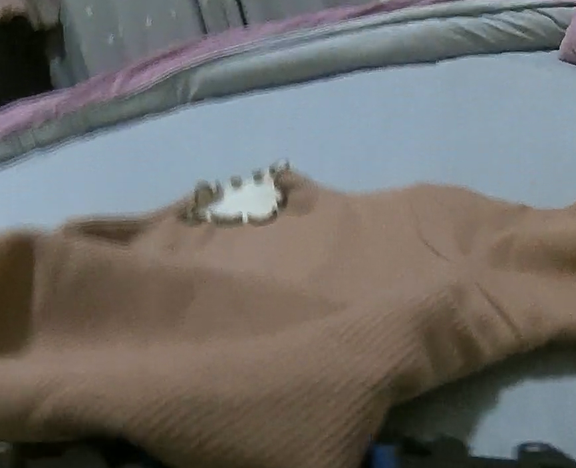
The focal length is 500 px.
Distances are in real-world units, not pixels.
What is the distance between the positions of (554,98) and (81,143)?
0.83 metres

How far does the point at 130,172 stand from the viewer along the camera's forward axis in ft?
1.97

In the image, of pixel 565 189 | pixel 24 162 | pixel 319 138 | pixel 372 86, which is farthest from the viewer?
pixel 24 162

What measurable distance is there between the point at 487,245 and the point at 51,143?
1.05 m

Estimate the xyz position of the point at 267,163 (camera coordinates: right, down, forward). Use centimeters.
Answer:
(-2.0, -7.0, 48.3)

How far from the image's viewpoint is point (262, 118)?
66.7cm

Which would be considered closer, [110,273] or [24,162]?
[110,273]

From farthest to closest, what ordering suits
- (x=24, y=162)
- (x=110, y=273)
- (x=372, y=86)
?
1. (x=24, y=162)
2. (x=372, y=86)
3. (x=110, y=273)

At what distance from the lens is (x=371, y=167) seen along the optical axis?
410mm

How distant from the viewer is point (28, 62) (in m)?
2.15

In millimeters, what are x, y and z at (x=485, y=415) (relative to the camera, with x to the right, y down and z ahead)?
(71, 62, 157)

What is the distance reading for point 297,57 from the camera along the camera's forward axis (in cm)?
85.5

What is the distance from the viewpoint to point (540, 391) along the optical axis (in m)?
0.16

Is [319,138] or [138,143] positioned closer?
[319,138]

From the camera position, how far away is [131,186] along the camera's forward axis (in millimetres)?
542

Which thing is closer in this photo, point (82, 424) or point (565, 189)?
point (82, 424)

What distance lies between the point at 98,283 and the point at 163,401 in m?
0.06

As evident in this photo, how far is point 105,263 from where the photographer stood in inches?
5.85

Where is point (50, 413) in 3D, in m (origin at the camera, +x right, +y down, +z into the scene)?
(-0.052, 0.038, 0.095)

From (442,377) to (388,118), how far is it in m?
0.42

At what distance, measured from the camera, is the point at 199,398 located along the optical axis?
101 mm

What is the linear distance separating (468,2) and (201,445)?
3.061 ft

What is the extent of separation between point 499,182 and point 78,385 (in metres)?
0.31
